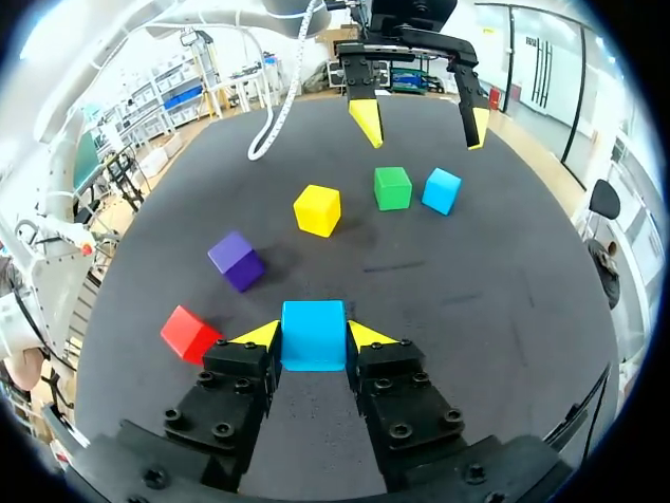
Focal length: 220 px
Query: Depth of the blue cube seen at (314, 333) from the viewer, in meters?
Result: 0.095
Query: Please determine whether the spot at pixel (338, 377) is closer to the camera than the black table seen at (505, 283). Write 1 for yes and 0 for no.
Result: 1
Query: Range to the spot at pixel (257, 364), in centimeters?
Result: 6.1
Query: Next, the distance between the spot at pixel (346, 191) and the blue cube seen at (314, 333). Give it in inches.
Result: 6.7
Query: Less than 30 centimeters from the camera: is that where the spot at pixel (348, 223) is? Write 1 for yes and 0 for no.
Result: 1
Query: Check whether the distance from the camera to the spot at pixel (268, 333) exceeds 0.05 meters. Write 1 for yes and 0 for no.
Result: 1
